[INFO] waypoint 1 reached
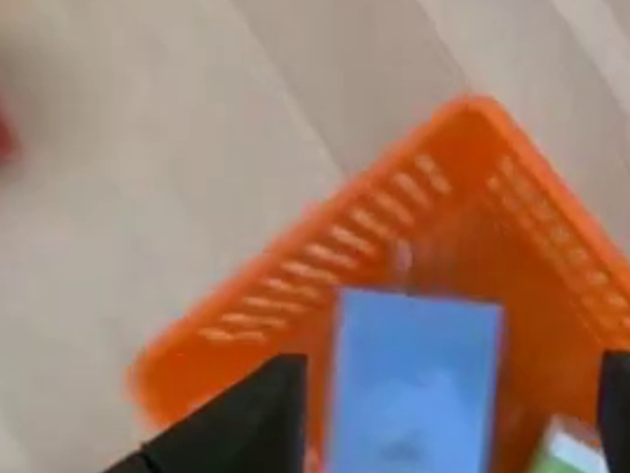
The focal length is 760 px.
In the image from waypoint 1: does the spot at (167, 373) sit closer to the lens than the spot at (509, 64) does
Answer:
Yep.
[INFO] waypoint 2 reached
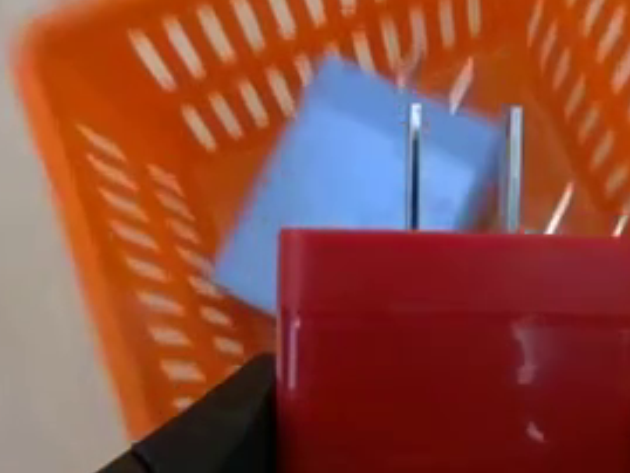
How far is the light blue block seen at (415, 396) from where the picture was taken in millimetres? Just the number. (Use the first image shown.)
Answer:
198
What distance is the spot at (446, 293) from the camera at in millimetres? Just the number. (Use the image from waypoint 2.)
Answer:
81
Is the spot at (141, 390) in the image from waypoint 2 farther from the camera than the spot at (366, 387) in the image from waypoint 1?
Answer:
Nope.
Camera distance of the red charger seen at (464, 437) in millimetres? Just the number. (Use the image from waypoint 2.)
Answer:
81
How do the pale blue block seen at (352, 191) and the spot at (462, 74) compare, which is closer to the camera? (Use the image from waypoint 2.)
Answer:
pale blue block seen at (352, 191)
